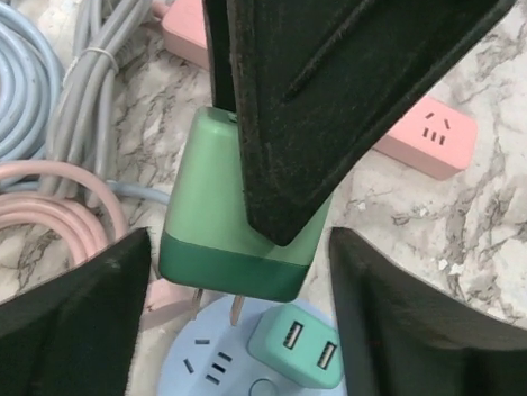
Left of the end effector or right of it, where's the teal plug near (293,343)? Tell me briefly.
Right, no doubt.

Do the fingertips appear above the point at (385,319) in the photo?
Yes.

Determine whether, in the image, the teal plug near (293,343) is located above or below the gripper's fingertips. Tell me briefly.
In the image, the teal plug near (293,343) is below the gripper's fingertips.

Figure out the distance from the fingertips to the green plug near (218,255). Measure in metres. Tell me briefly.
roughly 0.02 meters

